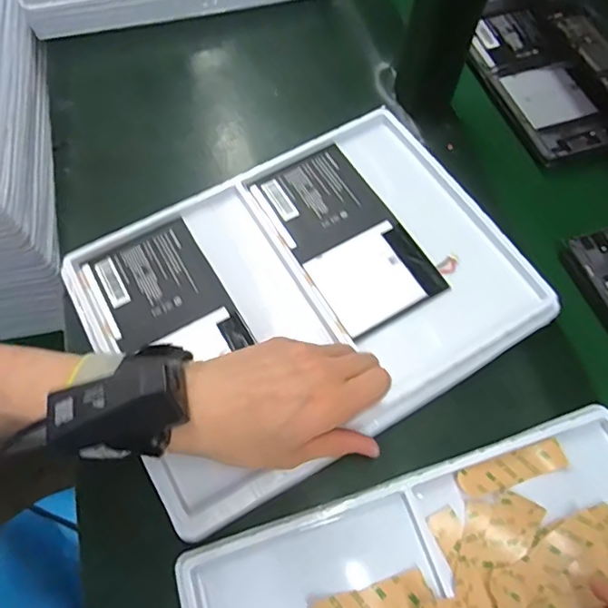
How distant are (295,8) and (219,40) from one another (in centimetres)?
9.9

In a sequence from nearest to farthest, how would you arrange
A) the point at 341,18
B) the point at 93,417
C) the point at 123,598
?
the point at 93,417 → the point at 123,598 → the point at 341,18

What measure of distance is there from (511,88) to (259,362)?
41.4 centimetres

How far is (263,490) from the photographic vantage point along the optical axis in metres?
0.368

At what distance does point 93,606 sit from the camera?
1.325 ft

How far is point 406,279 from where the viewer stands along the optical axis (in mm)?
432

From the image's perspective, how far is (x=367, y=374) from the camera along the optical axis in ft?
1.151

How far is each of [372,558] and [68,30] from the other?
2.006ft

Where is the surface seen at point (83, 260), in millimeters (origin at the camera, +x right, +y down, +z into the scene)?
(-182, -35, 439)

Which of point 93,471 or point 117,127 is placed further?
point 117,127

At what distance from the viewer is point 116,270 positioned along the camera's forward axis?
1.428 feet

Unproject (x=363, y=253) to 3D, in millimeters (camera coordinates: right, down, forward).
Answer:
(49, -42, 442)

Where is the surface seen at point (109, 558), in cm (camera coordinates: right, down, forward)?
(-15.5, 20.3, 42.5)

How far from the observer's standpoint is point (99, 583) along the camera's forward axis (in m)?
0.413

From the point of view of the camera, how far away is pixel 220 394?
0.316 m

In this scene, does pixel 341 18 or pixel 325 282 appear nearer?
pixel 325 282

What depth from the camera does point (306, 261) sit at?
0.438 metres

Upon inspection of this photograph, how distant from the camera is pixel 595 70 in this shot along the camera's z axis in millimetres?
558

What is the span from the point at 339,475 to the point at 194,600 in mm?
125

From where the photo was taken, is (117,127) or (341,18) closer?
(117,127)

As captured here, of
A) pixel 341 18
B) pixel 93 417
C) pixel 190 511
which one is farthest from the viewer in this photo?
pixel 341 18

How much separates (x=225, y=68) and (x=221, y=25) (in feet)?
0.247

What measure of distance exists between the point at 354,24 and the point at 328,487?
1.643ft
